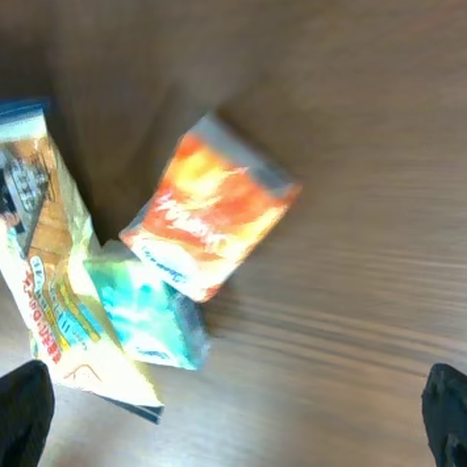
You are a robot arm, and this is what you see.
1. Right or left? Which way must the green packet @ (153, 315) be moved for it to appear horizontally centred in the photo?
right
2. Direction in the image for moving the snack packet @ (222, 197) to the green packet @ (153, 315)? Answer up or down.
down
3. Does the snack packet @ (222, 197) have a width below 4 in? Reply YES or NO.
YES
